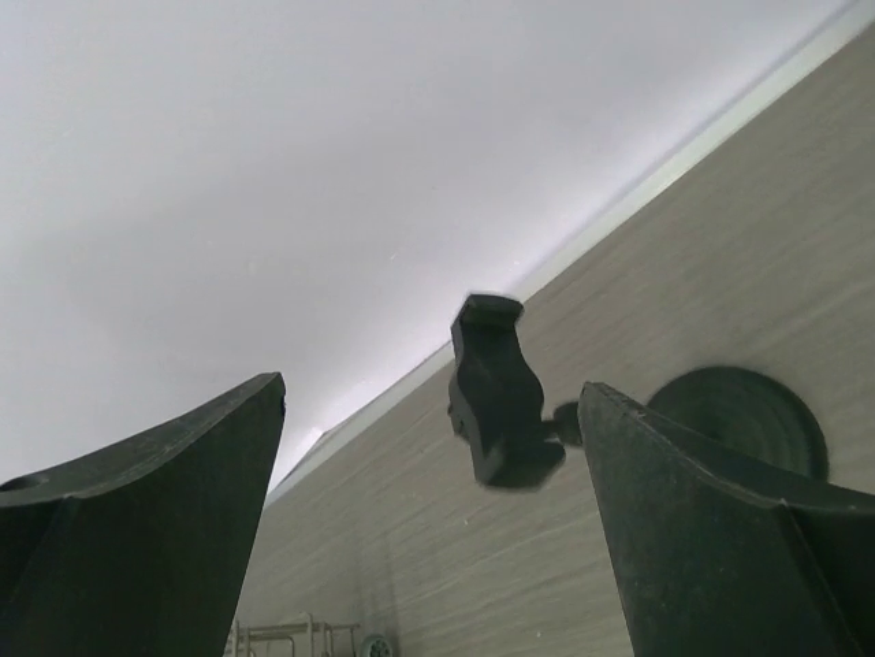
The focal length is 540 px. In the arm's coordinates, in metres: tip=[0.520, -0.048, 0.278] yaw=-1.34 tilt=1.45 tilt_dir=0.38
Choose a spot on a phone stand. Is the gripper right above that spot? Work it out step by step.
Phone stand: pixel (495, 397)
Where the gripper would land: (801, 503)
Offset right in the image ~ -0.021 m
Offset up in the image ~ 0.016 m
Image right, in the arm's axes = (cos(yaw), sin(yaw)) = (cos(-1.34), sin(-1.34)) = (0.229, -0.973)
Image up, in the arm's axes = (-sin(yaw), cos(yaw)) = (0.973, 0.229)
Move = offset right * image right + offset up * image up = -0.021 * (0.229, -0.973) + 0.016 * (0.973, 0.229) = (0.011, 0.024) m
Goal = tip + move = (0.520, -0.048) + (0.011, 0.024) = (0.531, -0.024) m
Length of the move = sqrt(0.011**2 + 0.024**2) = 0.026 m
Lined up (within 0.02 m)? 0.026 >= 0.02, so no
